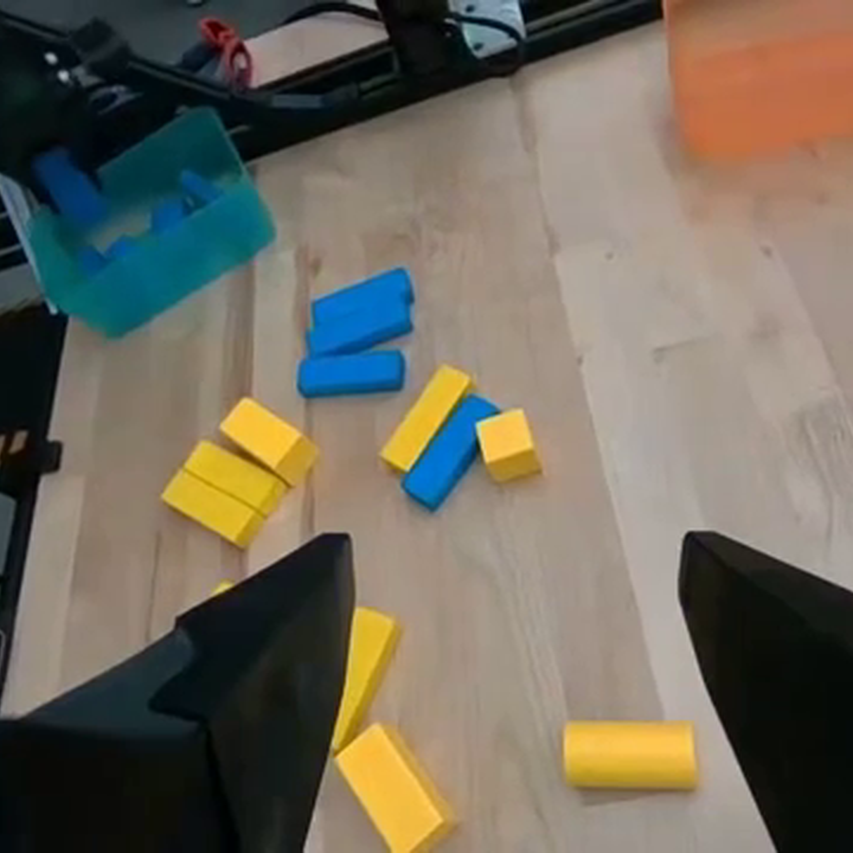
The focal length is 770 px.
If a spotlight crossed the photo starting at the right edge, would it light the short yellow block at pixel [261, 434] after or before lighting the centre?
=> After
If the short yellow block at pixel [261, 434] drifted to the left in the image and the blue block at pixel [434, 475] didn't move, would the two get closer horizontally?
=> No
